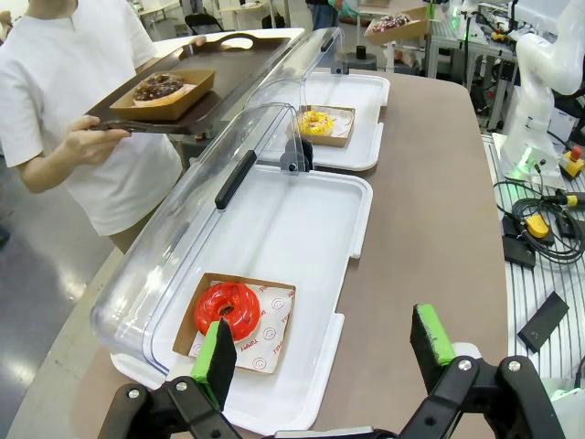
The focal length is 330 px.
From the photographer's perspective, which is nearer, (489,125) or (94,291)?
(94,291)

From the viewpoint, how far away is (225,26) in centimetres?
359.4

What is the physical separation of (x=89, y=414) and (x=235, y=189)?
1.274 ft

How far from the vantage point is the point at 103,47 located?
0.508 metres

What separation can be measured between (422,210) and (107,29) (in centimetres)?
70.3

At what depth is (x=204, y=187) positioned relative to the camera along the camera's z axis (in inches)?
15.00

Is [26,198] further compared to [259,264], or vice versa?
[26,198]

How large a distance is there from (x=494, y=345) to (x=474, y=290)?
0.095 m

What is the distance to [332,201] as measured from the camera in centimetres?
59.3

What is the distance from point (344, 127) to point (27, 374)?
183.1 centimetres

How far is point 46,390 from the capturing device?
1118mm

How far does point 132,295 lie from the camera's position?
0.305m

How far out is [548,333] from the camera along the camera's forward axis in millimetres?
496

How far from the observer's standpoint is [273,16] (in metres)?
3.514

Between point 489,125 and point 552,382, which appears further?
point 489,125

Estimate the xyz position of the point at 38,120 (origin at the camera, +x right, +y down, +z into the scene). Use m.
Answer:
(-0.461, -0.190, 0.459)

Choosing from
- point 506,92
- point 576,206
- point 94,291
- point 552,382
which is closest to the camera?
point 552,382

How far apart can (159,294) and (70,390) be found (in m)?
1.386

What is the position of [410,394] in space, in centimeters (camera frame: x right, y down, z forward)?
(15.2, 21.7, 36.6)

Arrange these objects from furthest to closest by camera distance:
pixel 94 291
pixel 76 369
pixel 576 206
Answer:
pixel 94 291 > pixel 76 369 > pixel 576 206

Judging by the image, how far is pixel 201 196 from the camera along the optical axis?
0.371 meters

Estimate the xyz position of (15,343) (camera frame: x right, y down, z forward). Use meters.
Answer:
(-1.531, 0.661, 1.291)

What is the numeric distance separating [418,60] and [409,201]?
258.2 centimetres
